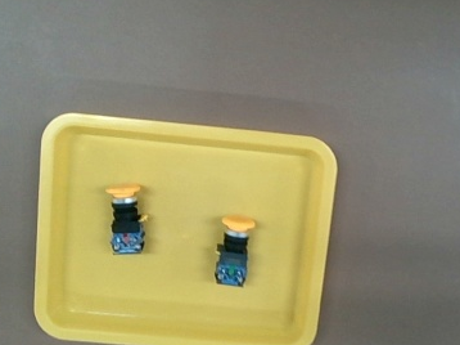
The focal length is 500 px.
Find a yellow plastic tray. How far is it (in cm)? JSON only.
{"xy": [154, 298], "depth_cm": 60.7}
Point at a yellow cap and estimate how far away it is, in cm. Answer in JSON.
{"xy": [235, 223], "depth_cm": 57.9}
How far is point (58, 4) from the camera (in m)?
0.559
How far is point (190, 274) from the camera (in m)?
0.605
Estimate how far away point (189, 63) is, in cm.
57.2
